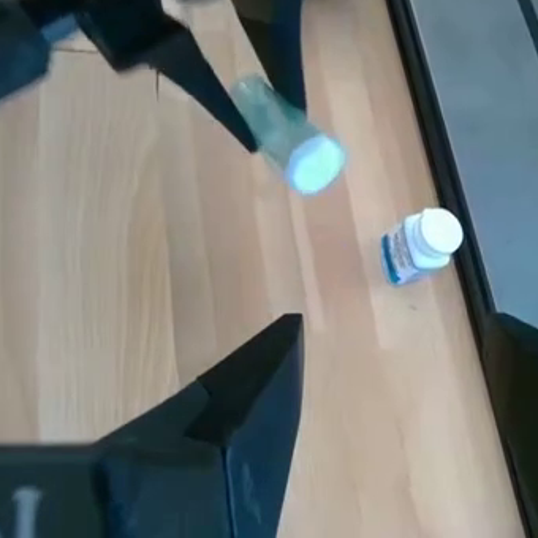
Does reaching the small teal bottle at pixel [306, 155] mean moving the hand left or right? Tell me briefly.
My answer: left.

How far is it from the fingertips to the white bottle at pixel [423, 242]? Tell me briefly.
approx 321 millimetres

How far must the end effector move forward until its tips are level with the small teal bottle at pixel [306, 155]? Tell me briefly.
Estimated 120 millimetres.

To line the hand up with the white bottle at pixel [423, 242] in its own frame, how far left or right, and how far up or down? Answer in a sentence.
Go 57 millimetres to the right and 88 millimetres down.

